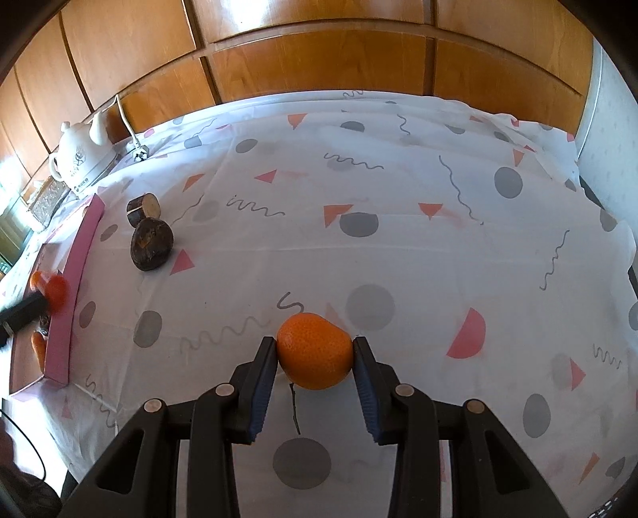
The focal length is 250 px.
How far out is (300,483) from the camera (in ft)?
0.32

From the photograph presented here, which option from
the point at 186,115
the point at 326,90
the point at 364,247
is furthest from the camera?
the point at 186,115

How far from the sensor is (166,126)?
0.37m

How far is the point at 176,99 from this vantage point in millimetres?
344

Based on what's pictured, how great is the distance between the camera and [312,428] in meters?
0.11

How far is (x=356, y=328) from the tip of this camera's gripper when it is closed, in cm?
3.1

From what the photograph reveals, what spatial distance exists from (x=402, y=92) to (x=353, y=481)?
1.630 feet

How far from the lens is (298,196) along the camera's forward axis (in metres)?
0.22

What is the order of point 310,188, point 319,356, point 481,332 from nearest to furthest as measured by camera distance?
1. point 319,356
2. point 481,332
3. point 310,188

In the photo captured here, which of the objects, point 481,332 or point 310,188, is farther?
point 310,188

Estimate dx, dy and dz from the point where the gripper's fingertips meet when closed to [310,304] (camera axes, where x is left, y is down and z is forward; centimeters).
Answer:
(0.3, -2.0, 2.9)

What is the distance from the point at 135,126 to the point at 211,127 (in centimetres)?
27.6

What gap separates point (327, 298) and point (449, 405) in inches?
4.06

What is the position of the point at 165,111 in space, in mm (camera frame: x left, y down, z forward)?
(321, -362, 367)

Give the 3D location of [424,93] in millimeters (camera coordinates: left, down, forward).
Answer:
(-193, -322, 301)

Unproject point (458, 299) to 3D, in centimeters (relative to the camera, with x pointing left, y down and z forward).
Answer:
(-9.8, 1.4, 14.5)

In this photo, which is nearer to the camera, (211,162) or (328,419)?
(328,419)

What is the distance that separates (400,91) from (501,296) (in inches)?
14.85

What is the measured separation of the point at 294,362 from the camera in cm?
10.7

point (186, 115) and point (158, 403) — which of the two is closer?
point (158, 403)

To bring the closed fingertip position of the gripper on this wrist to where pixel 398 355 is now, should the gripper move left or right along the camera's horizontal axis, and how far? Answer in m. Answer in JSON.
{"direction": "right", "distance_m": 0.048}

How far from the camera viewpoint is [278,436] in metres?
0.11

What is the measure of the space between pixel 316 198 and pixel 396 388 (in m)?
0.18

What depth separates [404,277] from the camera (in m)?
0.16

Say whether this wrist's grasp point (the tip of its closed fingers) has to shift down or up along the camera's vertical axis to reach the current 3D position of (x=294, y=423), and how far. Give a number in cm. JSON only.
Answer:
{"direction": "down", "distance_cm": 4.2}

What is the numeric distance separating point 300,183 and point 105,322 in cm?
23.4

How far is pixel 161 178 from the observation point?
28.2 cm
